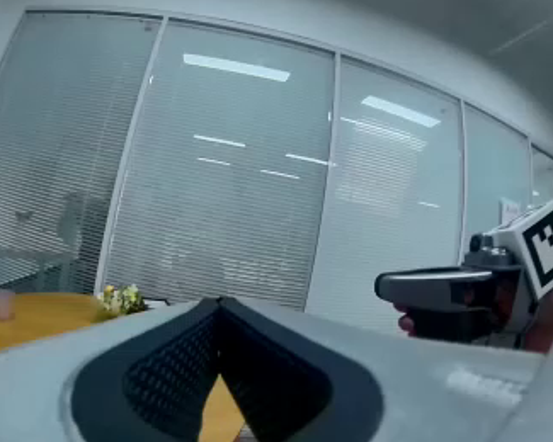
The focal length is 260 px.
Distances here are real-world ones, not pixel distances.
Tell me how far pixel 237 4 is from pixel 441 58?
5.910ft

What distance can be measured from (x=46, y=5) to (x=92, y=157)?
4.201ft

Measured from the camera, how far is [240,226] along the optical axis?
54.81 inches

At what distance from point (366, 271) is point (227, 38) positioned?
1.700m

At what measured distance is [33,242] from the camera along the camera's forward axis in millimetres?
1070

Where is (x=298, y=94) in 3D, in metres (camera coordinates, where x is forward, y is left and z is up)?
(1.467, -0.157, 0.770)

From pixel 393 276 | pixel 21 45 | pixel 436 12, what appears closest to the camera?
pixel 393 276

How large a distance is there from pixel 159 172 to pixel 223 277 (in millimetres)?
673

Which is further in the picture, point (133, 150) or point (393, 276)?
point (133, 150)

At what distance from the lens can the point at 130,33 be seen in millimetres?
1153

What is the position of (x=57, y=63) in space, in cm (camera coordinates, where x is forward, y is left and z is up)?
(103.3, 134.6, 95.2)

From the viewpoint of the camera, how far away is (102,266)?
46.34 inches

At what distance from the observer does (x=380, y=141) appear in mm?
1636

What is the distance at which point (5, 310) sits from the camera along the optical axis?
598 mm

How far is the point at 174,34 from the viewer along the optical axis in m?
1.235

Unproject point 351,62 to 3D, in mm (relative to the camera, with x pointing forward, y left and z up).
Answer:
(1582, -564, 1078)

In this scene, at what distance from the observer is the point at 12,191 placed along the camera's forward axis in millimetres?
1014

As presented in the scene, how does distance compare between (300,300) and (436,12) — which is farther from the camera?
(436,12)

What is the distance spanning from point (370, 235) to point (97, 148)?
1.691 meters

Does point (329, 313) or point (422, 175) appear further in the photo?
point (422, 175)

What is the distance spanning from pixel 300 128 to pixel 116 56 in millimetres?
1222

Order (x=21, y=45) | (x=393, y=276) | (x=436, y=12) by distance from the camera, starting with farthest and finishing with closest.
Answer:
1. (x=436, y=12)
2. (x=21, y=45)
3. (x=393, y=276)

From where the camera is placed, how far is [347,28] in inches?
62.16
